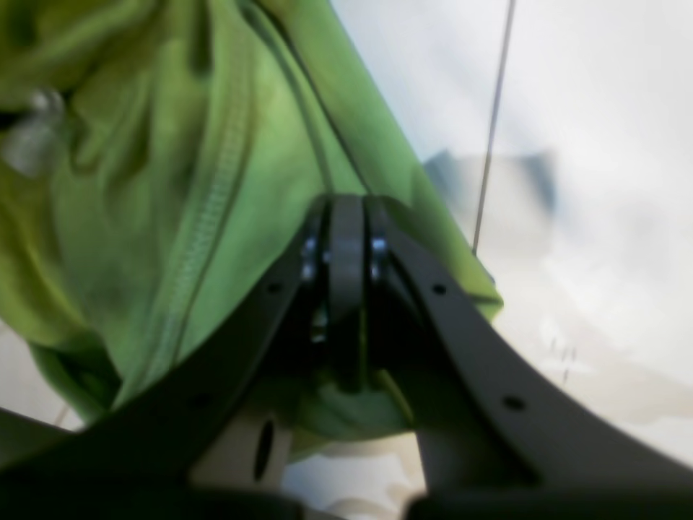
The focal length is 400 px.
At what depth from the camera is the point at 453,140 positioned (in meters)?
0.118

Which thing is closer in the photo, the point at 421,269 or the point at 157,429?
the point at 157,429

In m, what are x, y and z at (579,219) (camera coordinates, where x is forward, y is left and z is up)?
(0.116, -0.069, 0.012)

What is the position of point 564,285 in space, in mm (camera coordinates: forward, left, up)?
(125, -70, -8)

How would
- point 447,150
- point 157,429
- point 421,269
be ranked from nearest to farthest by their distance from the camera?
1. point 157,429
2. point 421,269
3. point 447,150

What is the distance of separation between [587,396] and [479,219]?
0.250 feet

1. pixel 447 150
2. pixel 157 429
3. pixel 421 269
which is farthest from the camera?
pixel 447 150

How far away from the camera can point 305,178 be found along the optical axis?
122 mm

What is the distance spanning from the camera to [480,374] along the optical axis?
0.061 m

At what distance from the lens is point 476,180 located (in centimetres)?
12.0

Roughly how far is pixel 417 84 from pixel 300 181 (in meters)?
0.045

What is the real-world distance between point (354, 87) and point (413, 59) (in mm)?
19

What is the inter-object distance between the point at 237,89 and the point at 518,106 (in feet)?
0.265

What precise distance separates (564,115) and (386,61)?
5.2 centimetres

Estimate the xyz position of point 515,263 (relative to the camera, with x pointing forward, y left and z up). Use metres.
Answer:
(0.127, -0.055, -0.001)

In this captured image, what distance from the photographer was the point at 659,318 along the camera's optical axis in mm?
120

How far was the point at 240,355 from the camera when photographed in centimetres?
6.6

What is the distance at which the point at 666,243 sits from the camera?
0.364ft

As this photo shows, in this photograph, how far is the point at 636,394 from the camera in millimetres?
132

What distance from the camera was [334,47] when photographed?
0.112 meters

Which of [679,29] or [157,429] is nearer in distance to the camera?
[157,429]

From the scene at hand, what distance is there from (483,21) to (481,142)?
0.031m

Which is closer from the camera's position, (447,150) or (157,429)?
(157,429)
